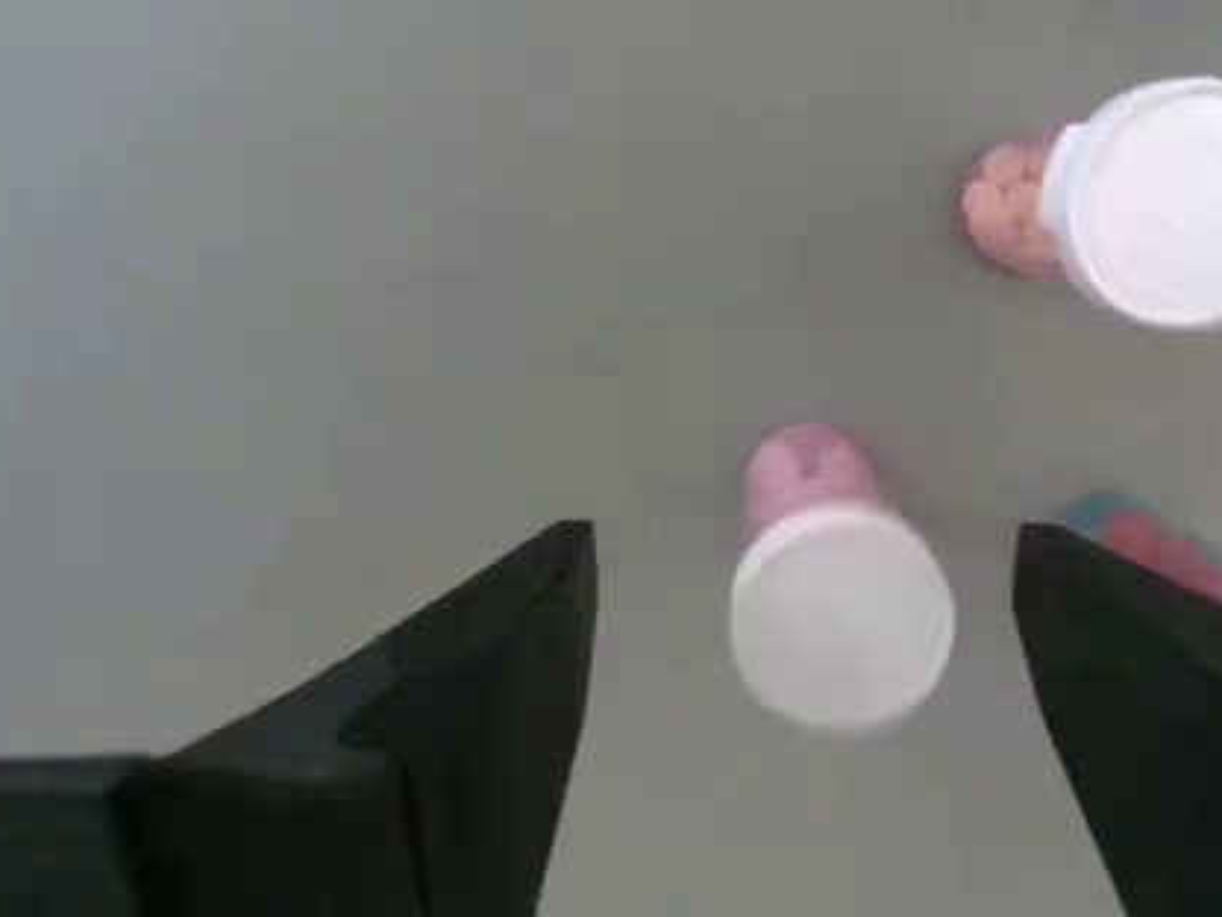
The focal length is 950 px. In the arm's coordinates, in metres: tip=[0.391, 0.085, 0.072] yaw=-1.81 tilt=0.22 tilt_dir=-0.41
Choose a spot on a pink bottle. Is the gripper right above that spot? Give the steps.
Pink bottle: pixel (835, 592)
Spot straight below the gripper: (807, 556)
Error right in the picture: about 0.003 m
Error up in the picture: about -0.004 m
Picture right, in the arm's axes = (cos(yaw), sin(yaw)) = (cos(-1.81), sin(-1.81)) = (-0.237, -0.972)
Picture up, in the arm's axes = (-sin(yaw), cos(yaw)) = (0.972, -0.237)
Move = error right * picture right + error up * picture up = 0.003 * (-0.237, -0.972) + (-0.004) * (0.972, -0.237) = (-0.005, -0.002) m
Goal = tip + move = (0.391, 0.085) + (-0.005, -0.002) = (0.386, 0.083) m
Distance to move = sqrt((-0.005)^2 + (-0.002)^2) = 0.005 m
Lined up (within 0.02 m)? 0.005 < 0.02, so yes
